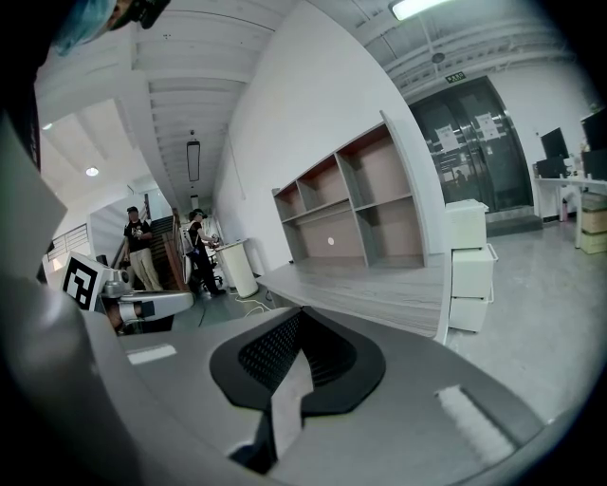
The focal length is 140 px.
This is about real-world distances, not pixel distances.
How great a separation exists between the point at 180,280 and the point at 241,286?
1248 mm

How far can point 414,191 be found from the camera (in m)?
0.40

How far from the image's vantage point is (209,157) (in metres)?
2.27

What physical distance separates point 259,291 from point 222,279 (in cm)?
164.5

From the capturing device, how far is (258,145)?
4.085ft

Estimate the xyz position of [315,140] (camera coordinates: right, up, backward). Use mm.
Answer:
(65, 589, -772)

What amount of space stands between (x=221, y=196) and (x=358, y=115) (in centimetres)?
322.8

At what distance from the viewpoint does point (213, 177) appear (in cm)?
302.0

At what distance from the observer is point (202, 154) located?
210.3 centimetres

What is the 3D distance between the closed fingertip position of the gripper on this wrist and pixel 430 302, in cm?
37.4

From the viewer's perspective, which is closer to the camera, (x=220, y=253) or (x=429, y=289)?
(x=429, y=289)

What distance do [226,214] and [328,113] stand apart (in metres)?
2.94

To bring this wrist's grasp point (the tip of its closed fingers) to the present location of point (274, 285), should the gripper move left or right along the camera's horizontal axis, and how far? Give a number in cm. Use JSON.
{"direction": "left", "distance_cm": 15.8}

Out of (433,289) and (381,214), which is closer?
(433,289)

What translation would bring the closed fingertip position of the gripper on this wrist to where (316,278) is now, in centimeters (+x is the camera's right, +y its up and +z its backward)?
(6.4, -14.6, -57.6)

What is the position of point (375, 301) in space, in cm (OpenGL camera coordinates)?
(20.3, -18.3, -36.8)

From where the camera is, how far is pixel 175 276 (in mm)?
1834

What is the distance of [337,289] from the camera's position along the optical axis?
1.692 ft

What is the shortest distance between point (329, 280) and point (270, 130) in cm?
125.7

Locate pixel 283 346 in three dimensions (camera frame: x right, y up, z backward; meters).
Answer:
(-0.015, -0.074, -0.083)

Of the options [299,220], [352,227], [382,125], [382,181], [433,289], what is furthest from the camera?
[299,220]

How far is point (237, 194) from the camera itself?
6.684 feet

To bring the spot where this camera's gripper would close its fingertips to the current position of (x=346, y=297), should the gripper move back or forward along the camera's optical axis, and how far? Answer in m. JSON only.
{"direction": "forward", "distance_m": 0.334}

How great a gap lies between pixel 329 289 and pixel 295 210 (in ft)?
2.37

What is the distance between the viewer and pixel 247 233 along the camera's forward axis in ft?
7.00

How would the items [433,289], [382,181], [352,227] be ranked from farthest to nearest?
[352,227] > [382,181] > [433,289]

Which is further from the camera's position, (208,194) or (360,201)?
(208,194)
